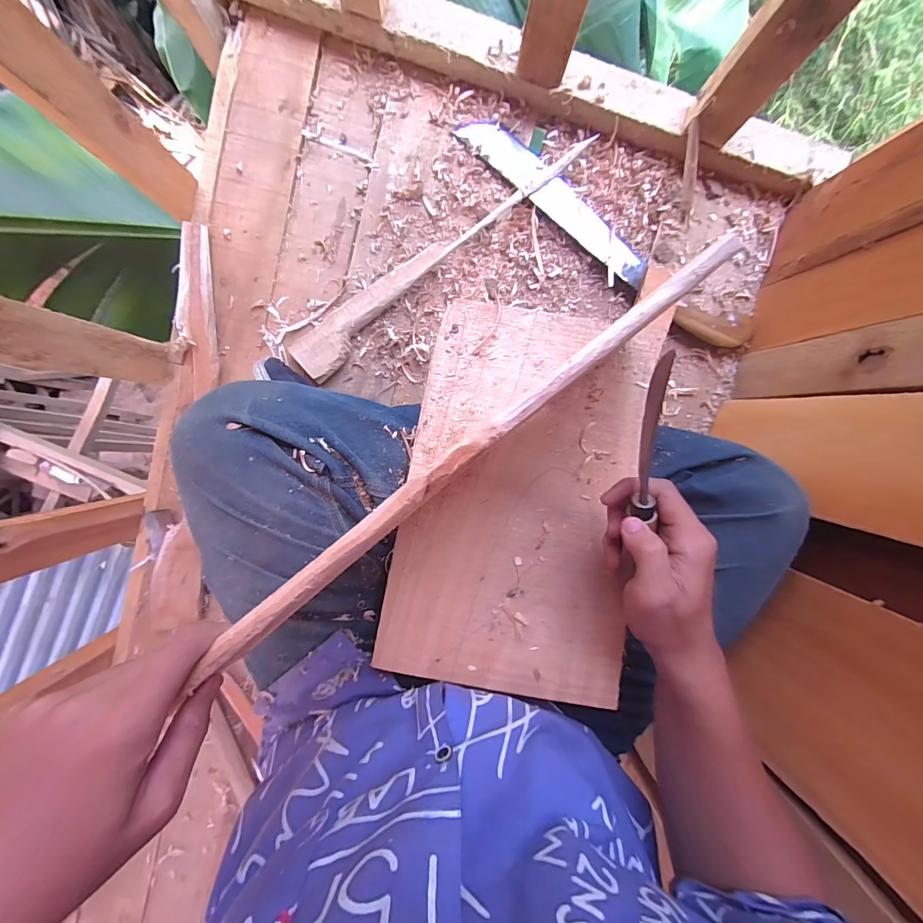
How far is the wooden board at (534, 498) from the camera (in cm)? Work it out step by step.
Opposite edges: (544, 312), (493, 691)
Real size ~ 33.0 cm
Size in the image = sqrt((544 - 493)**2 + (691 - 312)**2) = 382 px
Focal length ~ 390 px
Depth = focal length * real size / size in the image = 390 * 33.0 / 382 = 33.7 cm
